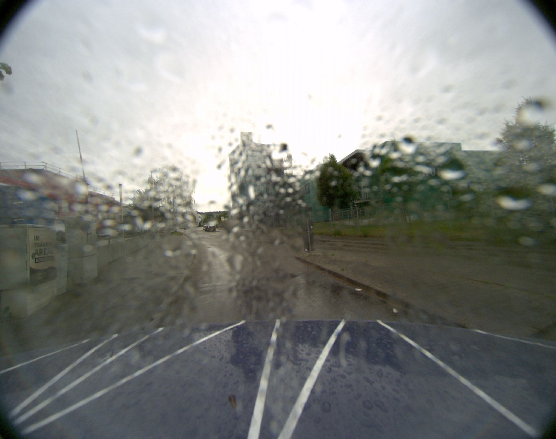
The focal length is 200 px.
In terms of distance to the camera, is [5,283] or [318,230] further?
[318,230]

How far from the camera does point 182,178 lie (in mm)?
39081

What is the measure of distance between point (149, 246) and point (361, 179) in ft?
81.1

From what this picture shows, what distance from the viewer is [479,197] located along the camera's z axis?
58.7 ft

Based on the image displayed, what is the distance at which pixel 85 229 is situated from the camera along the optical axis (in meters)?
4.89

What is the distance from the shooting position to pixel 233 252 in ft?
35.2

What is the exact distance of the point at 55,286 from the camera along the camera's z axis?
3.80 metres

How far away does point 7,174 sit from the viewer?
24901 millimetres

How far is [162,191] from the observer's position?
3654 cm

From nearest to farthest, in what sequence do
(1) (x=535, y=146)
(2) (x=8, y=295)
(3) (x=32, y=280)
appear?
1. (2) (x=8, y=295)
2. (3) (x=32, y=280)
3. (1) (x=535, y=146)

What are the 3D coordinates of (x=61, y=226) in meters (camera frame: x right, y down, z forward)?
(-4.92, 0.11, 4.43)

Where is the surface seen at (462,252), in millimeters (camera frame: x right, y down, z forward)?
(7707, 1299, 8194)

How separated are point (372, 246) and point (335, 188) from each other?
28.9 ft

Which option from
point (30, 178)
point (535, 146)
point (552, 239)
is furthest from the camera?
point (30, 178)

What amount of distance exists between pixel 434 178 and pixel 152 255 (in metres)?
22.9

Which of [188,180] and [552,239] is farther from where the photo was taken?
[188,180]

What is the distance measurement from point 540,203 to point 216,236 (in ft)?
87.5

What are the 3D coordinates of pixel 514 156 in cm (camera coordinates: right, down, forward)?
(1334, -369, 1108)

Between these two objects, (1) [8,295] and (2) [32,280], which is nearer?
(1) [8,295]

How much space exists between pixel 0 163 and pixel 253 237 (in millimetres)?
33920

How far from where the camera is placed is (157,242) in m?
18.3

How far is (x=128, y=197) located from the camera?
34.4 m

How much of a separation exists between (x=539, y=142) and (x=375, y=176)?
1315 centimetres
